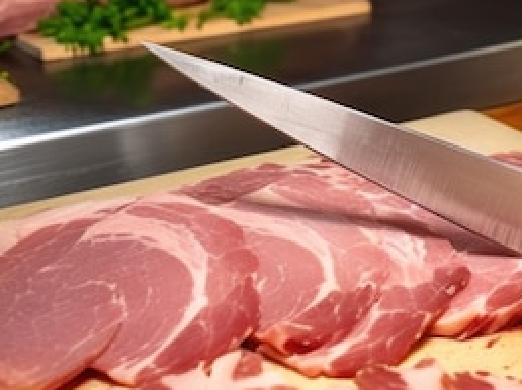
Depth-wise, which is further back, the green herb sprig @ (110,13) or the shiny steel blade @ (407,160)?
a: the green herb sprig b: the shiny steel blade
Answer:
a
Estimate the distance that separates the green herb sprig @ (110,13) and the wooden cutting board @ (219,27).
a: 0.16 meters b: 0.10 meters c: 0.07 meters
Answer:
c
